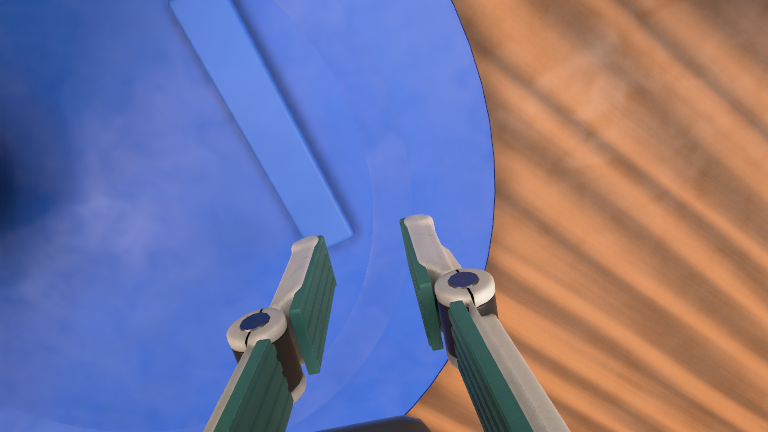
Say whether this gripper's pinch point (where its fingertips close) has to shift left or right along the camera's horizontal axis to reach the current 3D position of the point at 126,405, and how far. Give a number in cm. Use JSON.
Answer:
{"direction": "left", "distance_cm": 20.1}

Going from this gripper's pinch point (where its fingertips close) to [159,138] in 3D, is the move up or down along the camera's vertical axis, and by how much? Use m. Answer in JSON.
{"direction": "up", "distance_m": 0.072}

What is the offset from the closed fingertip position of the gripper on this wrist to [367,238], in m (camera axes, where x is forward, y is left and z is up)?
(0.145, 0.005, 0.006)

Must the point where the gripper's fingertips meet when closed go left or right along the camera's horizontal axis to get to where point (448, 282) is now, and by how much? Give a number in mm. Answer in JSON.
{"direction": "right", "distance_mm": 25}

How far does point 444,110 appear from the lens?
27.7 cm

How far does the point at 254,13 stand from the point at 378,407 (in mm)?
297

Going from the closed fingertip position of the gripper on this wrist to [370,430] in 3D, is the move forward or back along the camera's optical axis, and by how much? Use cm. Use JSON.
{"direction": "back", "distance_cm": 13.8}

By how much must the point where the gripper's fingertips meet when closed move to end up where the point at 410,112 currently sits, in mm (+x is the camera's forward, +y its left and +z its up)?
(107, -23, 87)

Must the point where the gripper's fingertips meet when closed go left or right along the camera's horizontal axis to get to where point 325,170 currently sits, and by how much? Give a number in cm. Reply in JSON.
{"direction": "left", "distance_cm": 3.3}

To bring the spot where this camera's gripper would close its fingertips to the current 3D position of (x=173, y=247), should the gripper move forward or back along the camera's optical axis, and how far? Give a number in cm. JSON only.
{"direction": "forward", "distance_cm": 14.1}

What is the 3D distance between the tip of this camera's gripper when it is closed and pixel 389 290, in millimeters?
156

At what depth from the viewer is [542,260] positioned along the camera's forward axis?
1.098 feet

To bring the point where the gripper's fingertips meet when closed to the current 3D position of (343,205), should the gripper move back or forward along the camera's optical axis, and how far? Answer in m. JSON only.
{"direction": "forward", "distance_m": 0.136}

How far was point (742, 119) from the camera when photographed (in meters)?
0.30

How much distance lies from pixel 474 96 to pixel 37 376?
0.39 meters

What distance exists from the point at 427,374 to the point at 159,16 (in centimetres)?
30.5

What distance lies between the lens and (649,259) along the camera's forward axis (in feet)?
1.11

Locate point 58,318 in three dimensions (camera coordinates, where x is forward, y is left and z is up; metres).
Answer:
(0.328, 0.241, -0.076)

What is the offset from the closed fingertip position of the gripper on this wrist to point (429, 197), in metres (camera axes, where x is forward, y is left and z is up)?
(0.126, -0.037, 0.034)

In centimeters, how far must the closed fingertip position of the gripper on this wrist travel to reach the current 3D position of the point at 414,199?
13.4
